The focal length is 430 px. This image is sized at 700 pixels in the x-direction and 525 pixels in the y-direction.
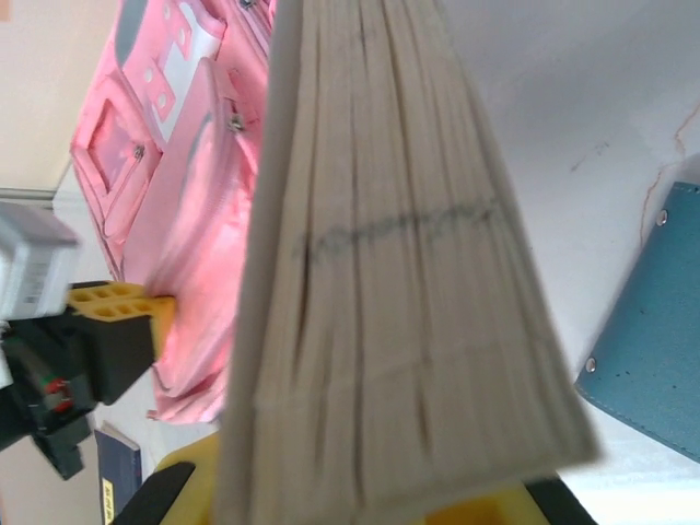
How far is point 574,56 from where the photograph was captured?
20.9cm

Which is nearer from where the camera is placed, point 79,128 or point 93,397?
point 93,397

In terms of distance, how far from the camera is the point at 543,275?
0.226 metres

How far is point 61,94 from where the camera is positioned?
1.985ft

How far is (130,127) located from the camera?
408 millimetres

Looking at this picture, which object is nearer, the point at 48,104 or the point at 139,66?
the point at 139,66

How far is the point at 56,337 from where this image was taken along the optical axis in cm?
21.4

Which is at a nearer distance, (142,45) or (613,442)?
(613,442)

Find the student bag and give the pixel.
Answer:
(175,176)

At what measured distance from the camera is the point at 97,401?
24.7cm

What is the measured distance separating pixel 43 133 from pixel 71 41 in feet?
0.666

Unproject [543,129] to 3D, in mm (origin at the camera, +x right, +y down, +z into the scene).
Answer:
(101, -69, 221)

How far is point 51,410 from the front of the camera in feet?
0.660

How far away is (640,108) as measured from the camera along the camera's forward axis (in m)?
0.193

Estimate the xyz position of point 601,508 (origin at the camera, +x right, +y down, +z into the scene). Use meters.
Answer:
(0.127, 0.123, 0.213)

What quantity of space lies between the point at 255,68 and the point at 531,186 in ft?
0.617

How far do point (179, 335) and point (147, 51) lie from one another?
25.7 cm

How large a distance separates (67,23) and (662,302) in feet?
2.131
